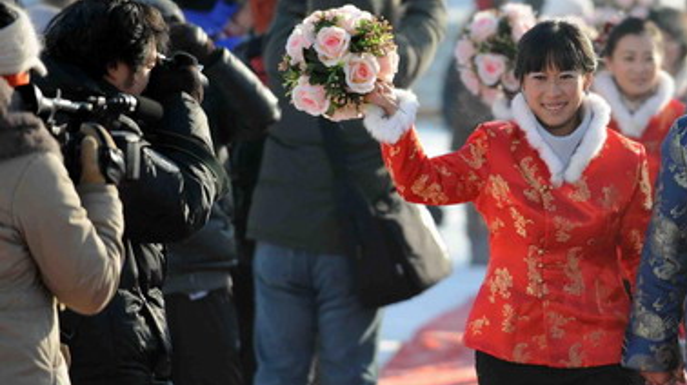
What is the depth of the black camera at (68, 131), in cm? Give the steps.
Edges: (14, 94), (163, 113)
Physical size ~ 33.8 cm
Apparent size = sqrt((163 - 14)**2 + (113 - 94)**2) = 150 px
Focal length ~ 4470 px
Depth = focal length * physical size / apparent size = 4470 * 33.8 / 150 = 1007.2 cm
